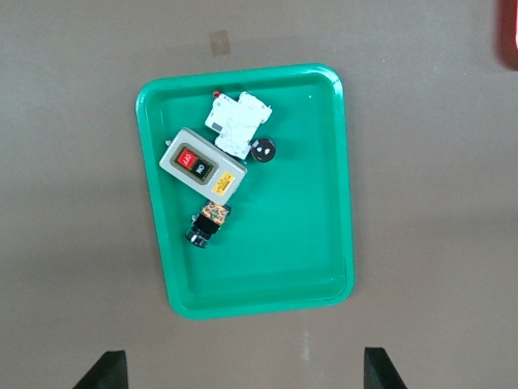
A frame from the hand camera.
Let me know the depth of the green tray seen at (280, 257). Around 585 millimetres.
How far left or right of the fingertips is the green tray? 21 millimetres to the right.
